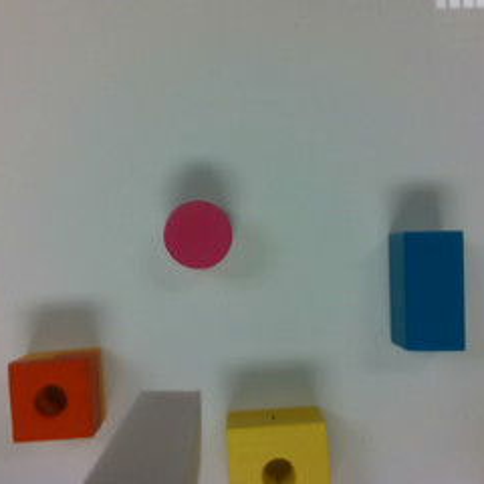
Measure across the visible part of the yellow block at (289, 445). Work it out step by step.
Actual size: about 4.8 cm
Edges: (228, 445), (327, 445)
Apparent size = 327 - 228 = 99 px
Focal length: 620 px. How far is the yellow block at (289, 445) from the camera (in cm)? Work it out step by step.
Distance from the camera = focal length * actual size / apparent size = 620 * 4.8 / 99 = 30.1 cm
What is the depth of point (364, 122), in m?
0.33
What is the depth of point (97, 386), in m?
0.32
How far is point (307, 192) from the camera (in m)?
0.33
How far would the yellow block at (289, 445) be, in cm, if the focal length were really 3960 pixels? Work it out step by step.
Distance from the camera = focal length * actual size / apparent size = 3960 * 4.8 / 99 = 192.0 cm
